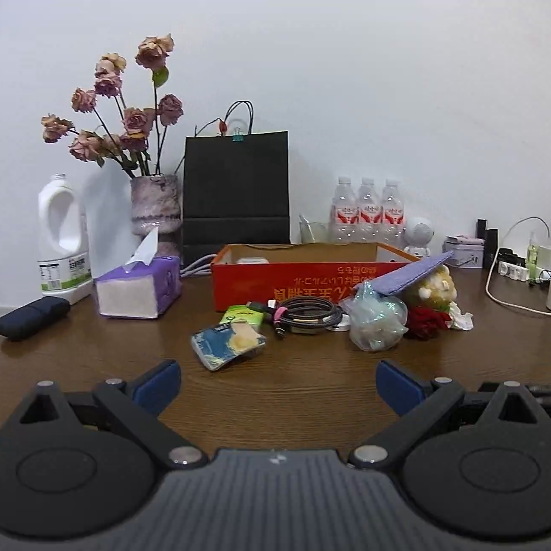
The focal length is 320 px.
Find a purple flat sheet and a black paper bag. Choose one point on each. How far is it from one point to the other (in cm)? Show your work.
Purple flat sheet: pixel (412, 274), depth ≈ 32.2 cm
Black paper bag: pixel (235, 195), depth ≈ 70.2 cm
Difference across the image ≈ 31.2 cm
Depth difference = 70.2 - 32.2 = 38.0 cm
Distance = √(difference across the image² + depth difference²) = √(31.2² + 38.0²) = 49.2 cm
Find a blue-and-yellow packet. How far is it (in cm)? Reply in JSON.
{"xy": [229, 342], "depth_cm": 31.1}
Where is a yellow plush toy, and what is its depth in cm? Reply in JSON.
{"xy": [433, 286], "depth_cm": 33.3}
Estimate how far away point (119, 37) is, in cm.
67.9
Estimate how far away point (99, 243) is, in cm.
85.3
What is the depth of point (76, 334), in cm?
36.9
